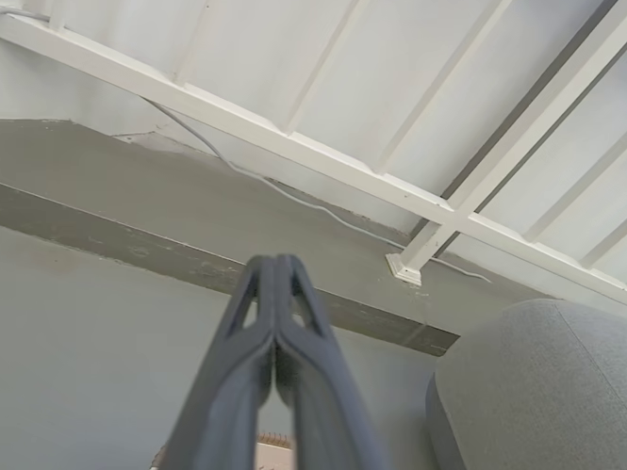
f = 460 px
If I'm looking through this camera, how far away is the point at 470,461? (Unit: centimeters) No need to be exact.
62 cm

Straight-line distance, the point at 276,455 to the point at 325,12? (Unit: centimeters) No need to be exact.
78 cm

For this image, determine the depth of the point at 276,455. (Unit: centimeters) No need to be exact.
46 cm

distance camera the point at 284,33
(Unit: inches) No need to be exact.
35 in

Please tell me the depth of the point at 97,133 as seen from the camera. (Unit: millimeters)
804 mm

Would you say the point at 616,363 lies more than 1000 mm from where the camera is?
Nope

